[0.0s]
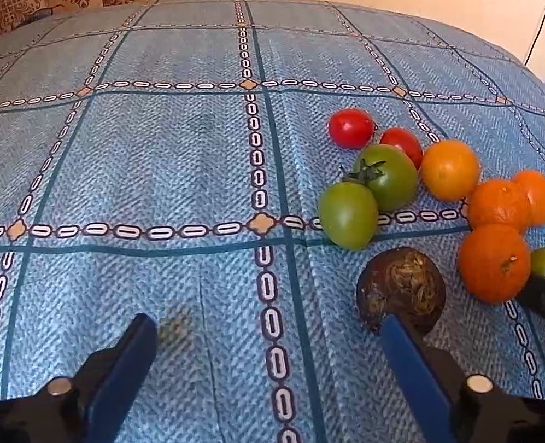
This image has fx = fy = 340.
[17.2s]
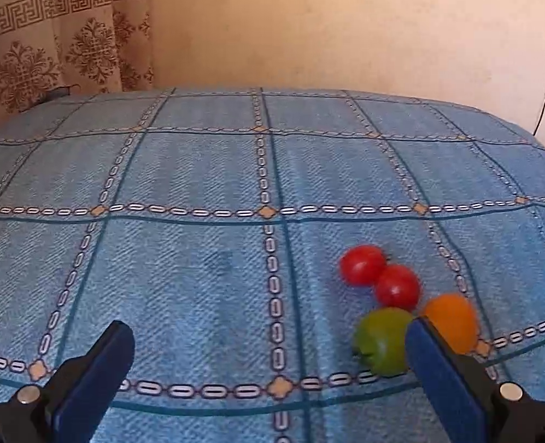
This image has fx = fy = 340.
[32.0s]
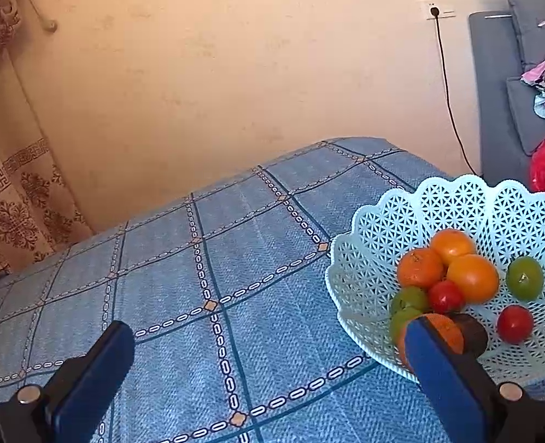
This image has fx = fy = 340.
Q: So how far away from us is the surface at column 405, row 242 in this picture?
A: 11.4in
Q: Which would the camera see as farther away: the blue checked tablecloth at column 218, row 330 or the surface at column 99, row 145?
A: the surface at column 99, row 145
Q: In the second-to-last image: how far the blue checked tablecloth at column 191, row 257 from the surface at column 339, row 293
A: 3.7in
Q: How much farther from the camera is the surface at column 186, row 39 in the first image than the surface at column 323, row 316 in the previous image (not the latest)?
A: 3.8in
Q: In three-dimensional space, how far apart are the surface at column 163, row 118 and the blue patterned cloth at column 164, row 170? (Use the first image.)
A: 1.9in
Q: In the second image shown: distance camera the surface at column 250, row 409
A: 5.5in
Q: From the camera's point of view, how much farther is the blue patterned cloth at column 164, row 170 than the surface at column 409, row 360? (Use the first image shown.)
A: 3.5in
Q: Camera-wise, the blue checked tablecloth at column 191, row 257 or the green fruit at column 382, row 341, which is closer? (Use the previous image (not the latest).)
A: the green fruit
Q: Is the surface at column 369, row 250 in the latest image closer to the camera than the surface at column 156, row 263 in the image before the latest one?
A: no
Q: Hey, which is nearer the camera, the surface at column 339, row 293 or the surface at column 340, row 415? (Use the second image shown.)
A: the surface at column 340, row 415
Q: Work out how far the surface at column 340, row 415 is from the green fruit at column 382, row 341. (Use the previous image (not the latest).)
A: 1.6in
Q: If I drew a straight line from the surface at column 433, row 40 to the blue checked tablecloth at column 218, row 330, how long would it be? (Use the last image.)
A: 53.2in
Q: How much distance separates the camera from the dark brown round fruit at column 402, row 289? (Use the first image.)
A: 4.8in
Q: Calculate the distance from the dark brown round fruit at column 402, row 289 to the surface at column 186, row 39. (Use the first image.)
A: 11.3in
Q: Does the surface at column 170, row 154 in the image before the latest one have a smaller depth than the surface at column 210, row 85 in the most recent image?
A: yes
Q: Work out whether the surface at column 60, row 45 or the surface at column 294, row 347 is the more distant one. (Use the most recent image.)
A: the surface at column 60, row 45
